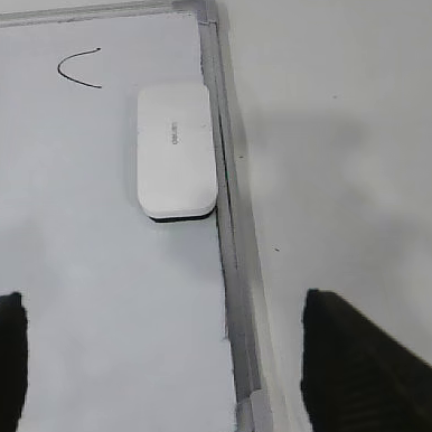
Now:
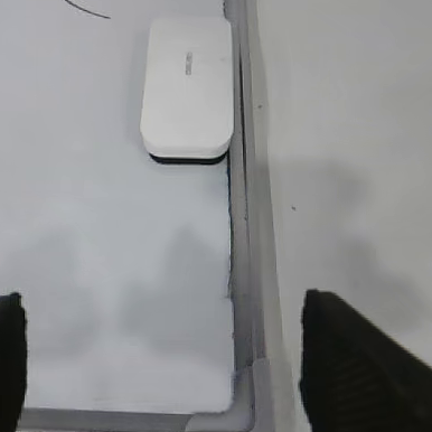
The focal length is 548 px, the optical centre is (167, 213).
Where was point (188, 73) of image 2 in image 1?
[175, 142]
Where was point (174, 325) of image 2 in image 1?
[182, 366]
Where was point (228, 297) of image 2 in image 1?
[226, 338]
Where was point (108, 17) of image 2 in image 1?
[99, 87]
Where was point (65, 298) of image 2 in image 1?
[89, 351]
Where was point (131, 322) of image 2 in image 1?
[146, 368]
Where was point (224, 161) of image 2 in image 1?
[213, 215]
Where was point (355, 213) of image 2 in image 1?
[329, 249]
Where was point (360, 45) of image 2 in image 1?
[325, 90]
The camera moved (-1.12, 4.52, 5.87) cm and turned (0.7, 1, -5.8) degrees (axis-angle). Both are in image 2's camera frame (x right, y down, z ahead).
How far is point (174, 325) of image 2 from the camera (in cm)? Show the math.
In image 1: (182, 366)
Lens distortion: small
Corrected for the turn = (182, 366) rotated by (-0.7, -1, 5.8) degrees = (157, 373)
Parallax in y = 373 - 325 = 48 px
Pixels from centre = 373 - 213 = 160 px
Depth = (focal length × move down - pixels from centre × move ahead) / parallax = (548 × 4.52 - 160 × 5.87) / 48 = (2476.96 - 939.2) / 48 = 1537.76 / 48 = 32.0 cm
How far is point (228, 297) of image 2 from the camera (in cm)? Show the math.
In image 1: (226, 338)
Lens distortion: small
Corrected for the turn = (226, 338) rotated by (-0.7, -1, 5.8) degrees = (203, 350)
Parallax in y = 350 - 297 = 53 px
Pixels from centre = 350 - 213 = 137 px
Depth = (focal length × move down - pixels from centre × move ahead) / parallax = (548 × 4.52 - 137 × 5.87) / 53 = (2476.96 - 804.19) / 53 = 1672.77 / 53 = 31.6 cm
